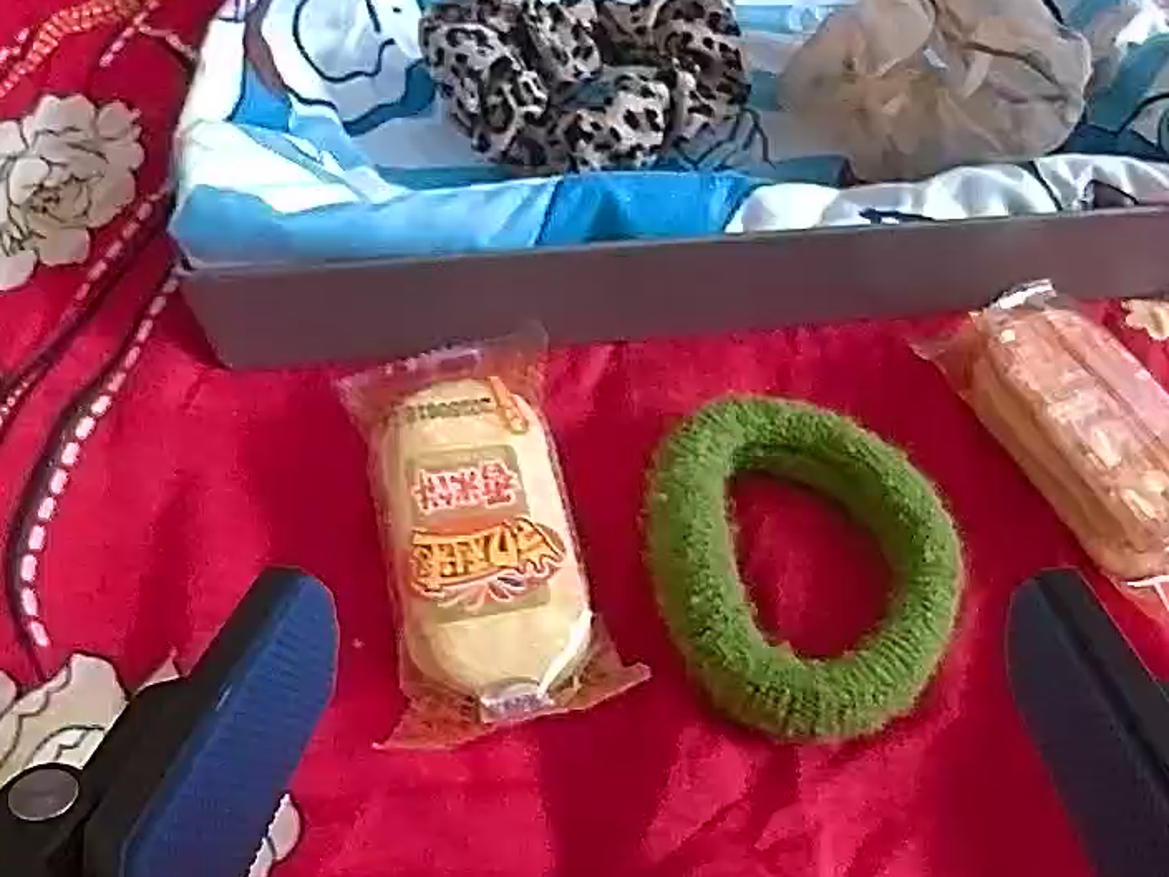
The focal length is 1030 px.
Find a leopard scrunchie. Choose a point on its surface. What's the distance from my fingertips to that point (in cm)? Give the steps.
Where the fingertips would meet: at (681, 573), depth ≈ 13.1 cm
Leopard scrunchie: at (591, 75), depth ≈ 30.8 cm
Ahead = object depth - fingertip depth = 30.8 - 13.1 = 17.7 cm
Right of the fingertips ≈ -2.8 cm
Down from the fingertips ≈ -10.5 cm
Total distance = sqrt(ahead^2 + right^2 + down^2) = sqrt(17.7^2 + (-2.8)^2 + (-10.5)^2) = 20.8 cm
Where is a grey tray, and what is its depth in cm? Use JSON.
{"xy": [698, 299], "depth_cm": 26.7}
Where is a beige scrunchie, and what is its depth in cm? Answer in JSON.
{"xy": [939, 75], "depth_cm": 27.9}
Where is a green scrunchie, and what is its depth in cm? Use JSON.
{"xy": [801, 567], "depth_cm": 22.8}
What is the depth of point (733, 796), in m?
0.192
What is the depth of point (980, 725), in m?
0.204
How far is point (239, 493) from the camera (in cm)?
23.5
